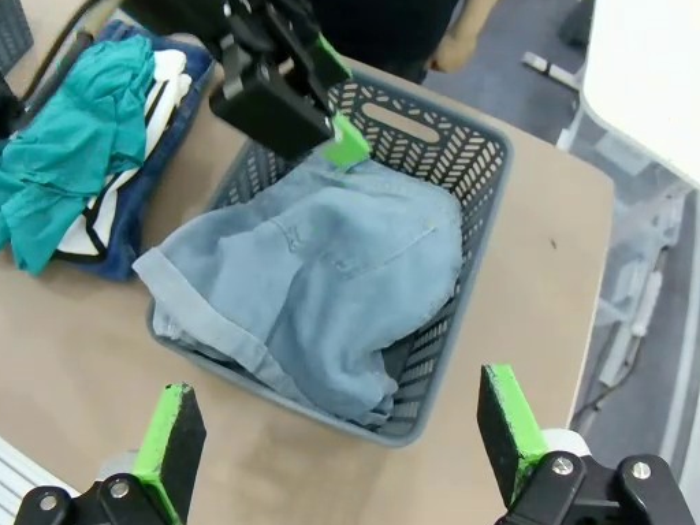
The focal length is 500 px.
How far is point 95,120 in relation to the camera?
1.520 ft

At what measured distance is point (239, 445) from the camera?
437 millimetres

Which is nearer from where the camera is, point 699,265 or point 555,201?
point 555,201

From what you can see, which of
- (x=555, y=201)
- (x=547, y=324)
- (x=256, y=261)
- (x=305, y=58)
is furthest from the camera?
(x=555, y=201)

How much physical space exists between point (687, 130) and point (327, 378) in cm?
71.8

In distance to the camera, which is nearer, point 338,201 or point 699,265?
point 338,201

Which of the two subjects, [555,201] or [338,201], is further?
[555,201]

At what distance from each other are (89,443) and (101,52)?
43.5cm

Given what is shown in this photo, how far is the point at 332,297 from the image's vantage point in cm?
39.5

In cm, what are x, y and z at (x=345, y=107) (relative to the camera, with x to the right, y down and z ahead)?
(-0.5, -16.0, 49.5)

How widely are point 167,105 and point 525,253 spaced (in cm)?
42.8

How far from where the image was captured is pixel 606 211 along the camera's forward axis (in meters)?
0.581

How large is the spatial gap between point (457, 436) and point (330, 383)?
15.8 cm

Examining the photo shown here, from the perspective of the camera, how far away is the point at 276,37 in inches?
8.44

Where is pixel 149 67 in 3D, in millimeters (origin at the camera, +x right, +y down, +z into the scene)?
(-223, -215, 491)

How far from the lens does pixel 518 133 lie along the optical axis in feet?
1.981

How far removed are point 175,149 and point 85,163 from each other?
0.109 metres

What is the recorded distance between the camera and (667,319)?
4.983 ft

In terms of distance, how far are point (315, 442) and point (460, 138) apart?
323 millimetres

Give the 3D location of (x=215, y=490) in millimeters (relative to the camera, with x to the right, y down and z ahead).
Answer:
(-126, 212, 419)

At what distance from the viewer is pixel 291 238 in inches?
14.52

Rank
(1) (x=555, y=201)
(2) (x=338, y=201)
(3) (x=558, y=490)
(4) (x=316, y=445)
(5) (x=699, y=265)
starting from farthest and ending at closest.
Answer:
(5) (x=699, y=265)
(1) (x=555, y=201)
(4) (x=316, y=445)
(2) (x=338, y=201)
(3) (x=558, y=490)

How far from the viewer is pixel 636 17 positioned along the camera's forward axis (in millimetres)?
773
